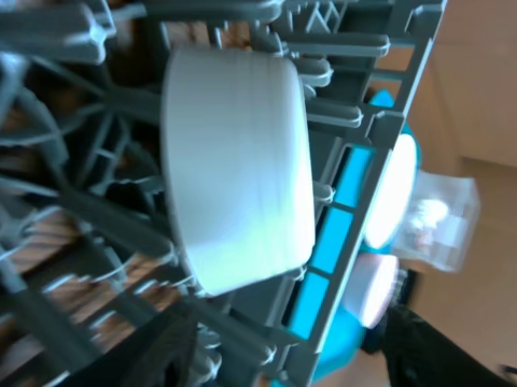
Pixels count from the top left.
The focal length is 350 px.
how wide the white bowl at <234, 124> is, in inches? ~2.0 inches.
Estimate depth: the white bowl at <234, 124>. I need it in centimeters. ~12.1 centimeters.
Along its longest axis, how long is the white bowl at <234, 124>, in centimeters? ~9.0 centimeters.
